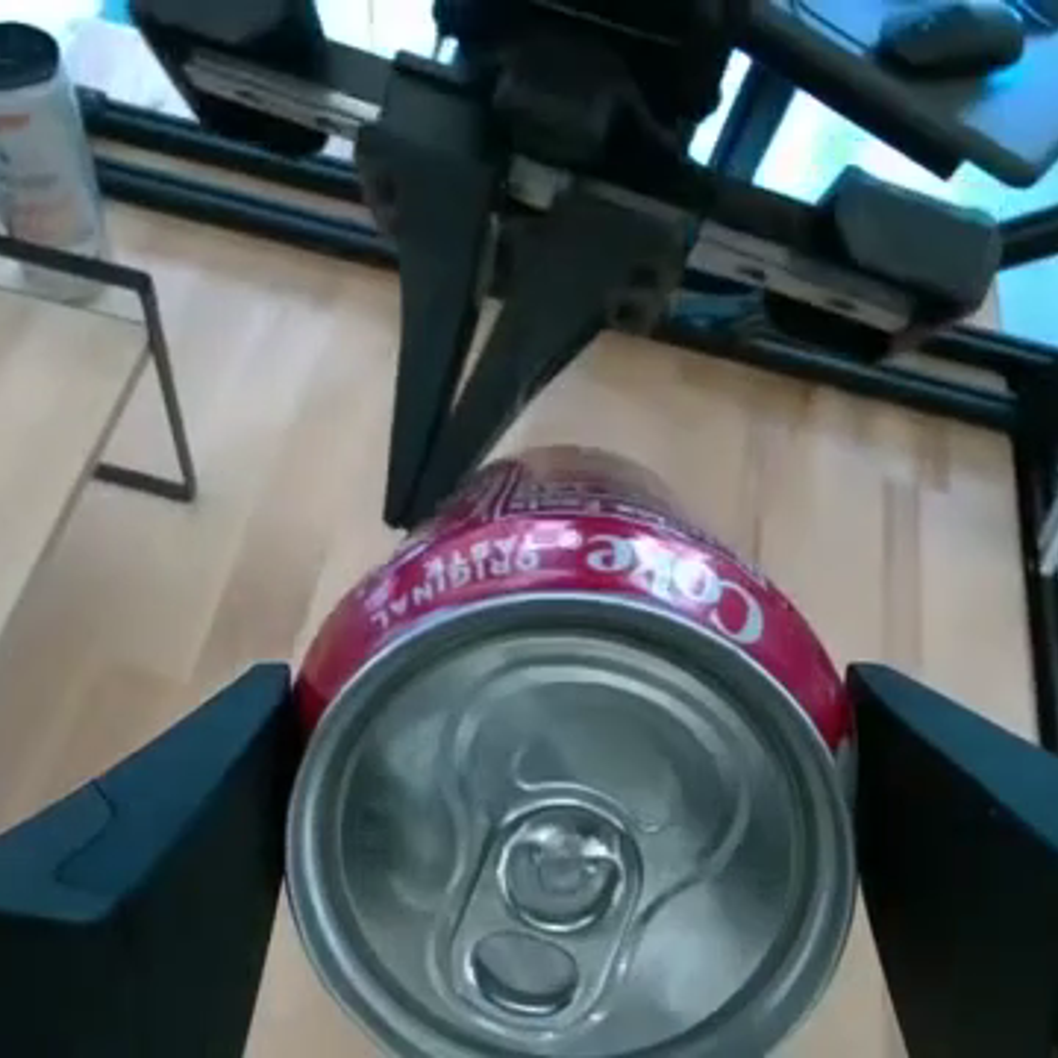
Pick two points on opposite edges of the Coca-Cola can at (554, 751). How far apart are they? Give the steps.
True size ~ 5.1 cm
Edges: (310, 749), (848, 754)
Apparent size = sqrt((848 - 310)**2 + (754 - 749)**2) = 538 px
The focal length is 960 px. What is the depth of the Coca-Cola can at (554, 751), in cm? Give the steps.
Depth = focal length * true size / apparent size = 960 * 5.1 / 538 = 9.1 cm
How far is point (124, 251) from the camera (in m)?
0.633
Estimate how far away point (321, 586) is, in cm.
53.3
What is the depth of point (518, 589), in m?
0.092
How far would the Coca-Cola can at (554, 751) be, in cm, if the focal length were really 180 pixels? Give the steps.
Depth = focal length * true size / apparent size = 180 * 5.1 / 538 = 1.7 cm
